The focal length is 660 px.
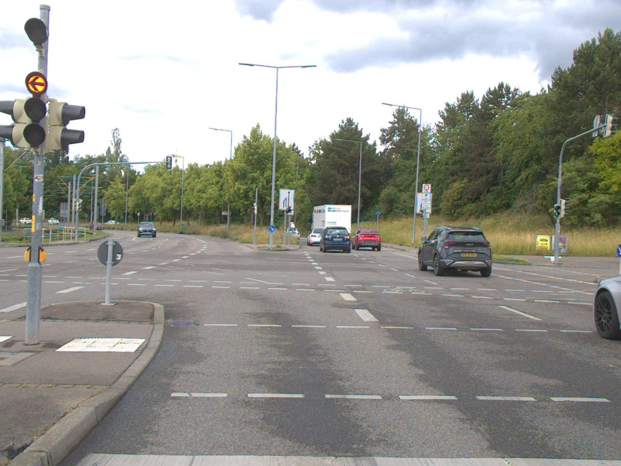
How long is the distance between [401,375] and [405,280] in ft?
42.7

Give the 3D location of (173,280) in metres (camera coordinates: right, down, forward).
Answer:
(-3.72, 1.23, 18.00)

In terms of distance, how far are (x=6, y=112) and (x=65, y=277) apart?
35.8ft

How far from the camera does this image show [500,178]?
70.8 metres

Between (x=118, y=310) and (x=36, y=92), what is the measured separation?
4192 mm

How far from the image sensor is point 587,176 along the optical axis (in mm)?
49191

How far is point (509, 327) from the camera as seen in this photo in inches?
406

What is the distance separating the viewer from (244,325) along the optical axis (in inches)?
396

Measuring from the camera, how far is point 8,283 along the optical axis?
53.5 feet

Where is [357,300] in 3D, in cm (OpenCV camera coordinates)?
(97, 133, 1377)

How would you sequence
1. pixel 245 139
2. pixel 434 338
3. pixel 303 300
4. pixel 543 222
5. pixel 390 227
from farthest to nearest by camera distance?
pixel 390 227 > pixel 245 139 > pixel 543 222 > pixel 303 300 > pixel 434 338

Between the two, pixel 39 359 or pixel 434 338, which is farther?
pixel 434 338

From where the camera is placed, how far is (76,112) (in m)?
7.83

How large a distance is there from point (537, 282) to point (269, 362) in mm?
14715

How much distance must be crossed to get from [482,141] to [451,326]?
209 feet

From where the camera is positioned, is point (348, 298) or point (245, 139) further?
point (245, 139)

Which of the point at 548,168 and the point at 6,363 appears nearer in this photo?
the point at 6,363

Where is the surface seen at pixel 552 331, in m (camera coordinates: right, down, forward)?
(3.65, 1.42, 10.04)

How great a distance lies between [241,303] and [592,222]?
1748 inches

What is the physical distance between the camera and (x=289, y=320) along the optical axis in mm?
10585

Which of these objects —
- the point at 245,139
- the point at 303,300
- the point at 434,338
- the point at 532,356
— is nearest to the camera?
the point at 532,356

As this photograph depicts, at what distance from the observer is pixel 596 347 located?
8.76 meters

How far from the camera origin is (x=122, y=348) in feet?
25.9
